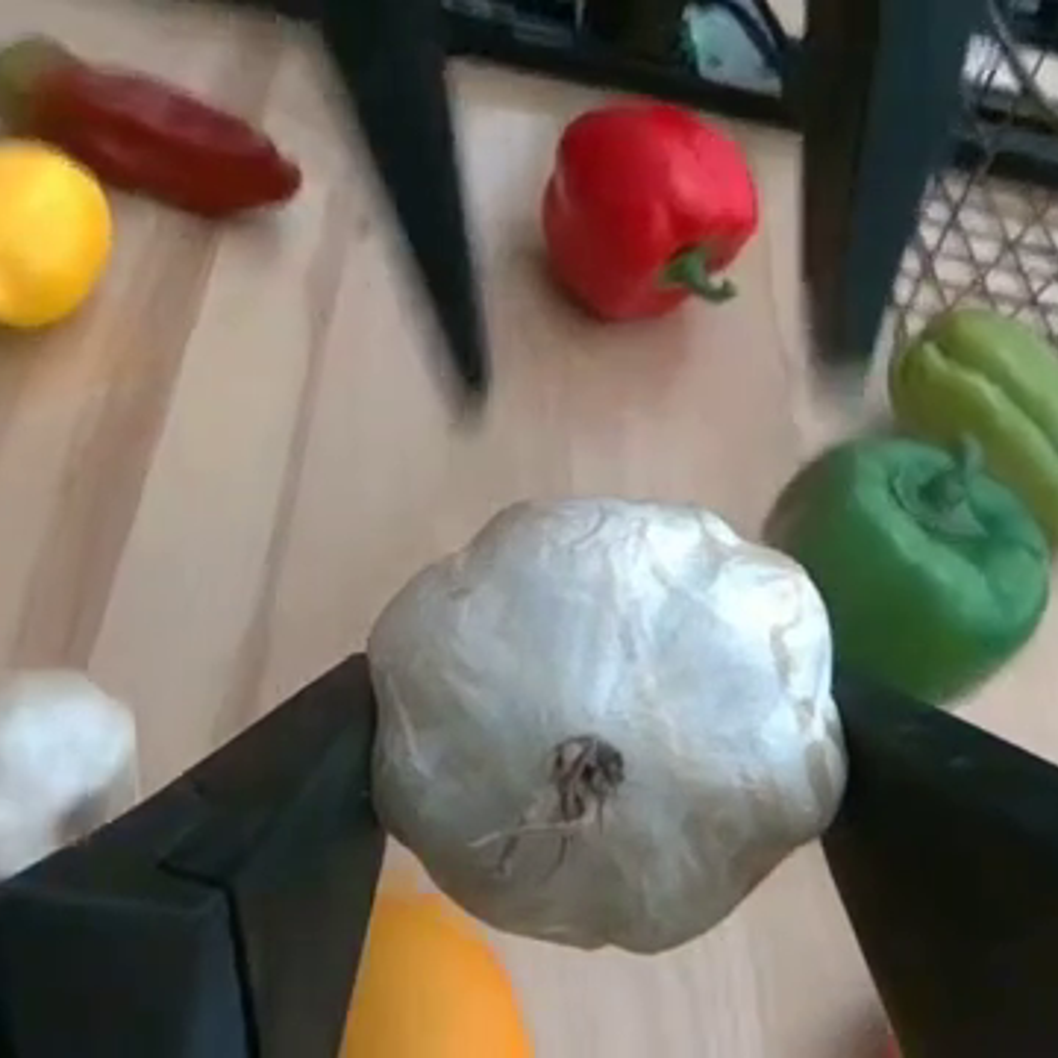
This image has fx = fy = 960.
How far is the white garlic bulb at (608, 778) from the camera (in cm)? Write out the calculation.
Physical size ≈ 4.2 cm
Edge pixels: (608, 501), (608, 947)
Apparent size = 947 - 501 = 446 px
Distance = focal length * physical size / apparent size = 960 * 4.2 / 446 = 9.0 cm
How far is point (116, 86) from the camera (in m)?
0.363
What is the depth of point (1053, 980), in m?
0.065
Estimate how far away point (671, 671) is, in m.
0.085
